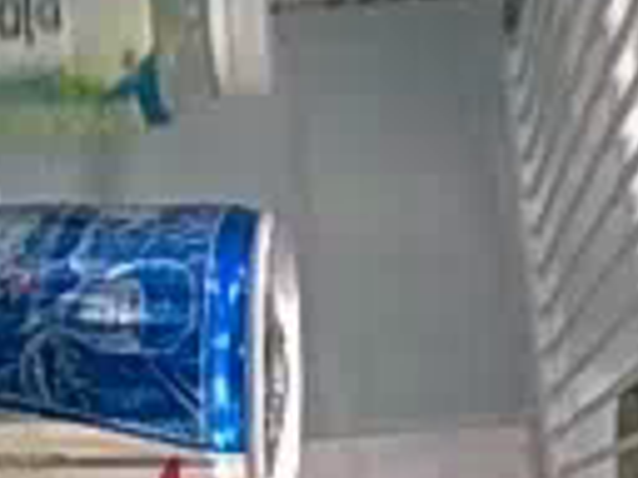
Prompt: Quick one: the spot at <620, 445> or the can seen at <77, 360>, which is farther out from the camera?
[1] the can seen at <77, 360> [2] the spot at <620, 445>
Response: 2

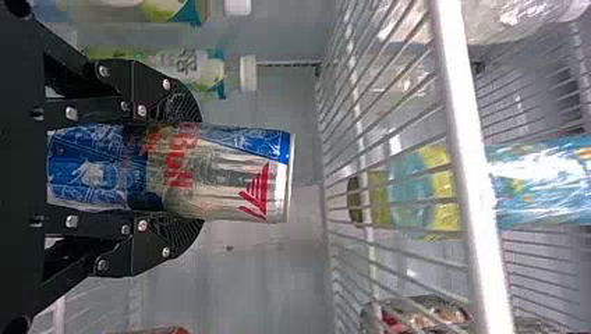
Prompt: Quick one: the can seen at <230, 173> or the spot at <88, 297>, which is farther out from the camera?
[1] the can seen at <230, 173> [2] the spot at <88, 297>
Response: 2

